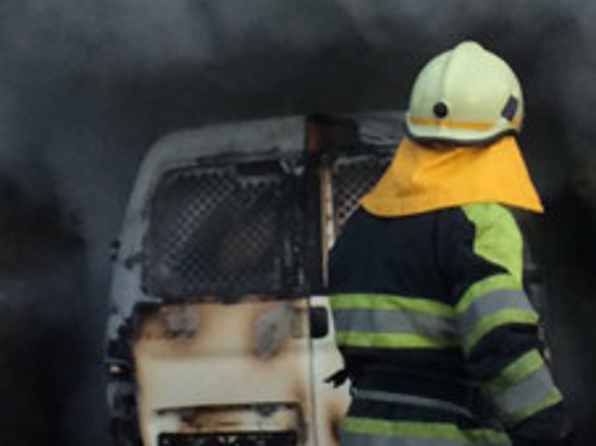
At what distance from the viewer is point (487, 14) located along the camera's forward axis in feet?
20.6

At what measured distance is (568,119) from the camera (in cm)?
738

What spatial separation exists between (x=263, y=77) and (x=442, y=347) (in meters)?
4.09

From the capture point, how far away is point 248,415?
5655mm

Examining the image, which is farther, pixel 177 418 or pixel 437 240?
pixel 177 418

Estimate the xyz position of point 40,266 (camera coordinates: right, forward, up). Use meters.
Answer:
(-1.23, 7.28, -0.21)

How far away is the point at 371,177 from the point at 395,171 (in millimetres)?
2573

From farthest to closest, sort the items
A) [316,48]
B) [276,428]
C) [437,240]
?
[316,48], [276,428], [437,240]

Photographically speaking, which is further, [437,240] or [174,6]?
[174,6]

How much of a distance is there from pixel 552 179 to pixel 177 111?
77.0 inches

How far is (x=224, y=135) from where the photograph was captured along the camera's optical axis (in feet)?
20.9

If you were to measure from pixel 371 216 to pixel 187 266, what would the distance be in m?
2.59

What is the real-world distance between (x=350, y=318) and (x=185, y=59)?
134 inches

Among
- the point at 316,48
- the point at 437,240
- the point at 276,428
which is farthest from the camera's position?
the point at 316,48

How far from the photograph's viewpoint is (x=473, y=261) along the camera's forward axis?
322cm

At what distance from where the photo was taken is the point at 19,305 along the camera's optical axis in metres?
6.91

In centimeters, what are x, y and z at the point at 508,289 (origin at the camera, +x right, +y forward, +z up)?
(45, 317, -14)

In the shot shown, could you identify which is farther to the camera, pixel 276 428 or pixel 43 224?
pixel 43 224

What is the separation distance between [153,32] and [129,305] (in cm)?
122

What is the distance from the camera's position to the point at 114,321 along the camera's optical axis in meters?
6.00

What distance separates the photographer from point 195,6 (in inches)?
245

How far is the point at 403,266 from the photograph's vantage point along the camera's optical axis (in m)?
3.35

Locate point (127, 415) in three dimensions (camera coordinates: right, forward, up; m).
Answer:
(-0.66, 5.79, -0.75)
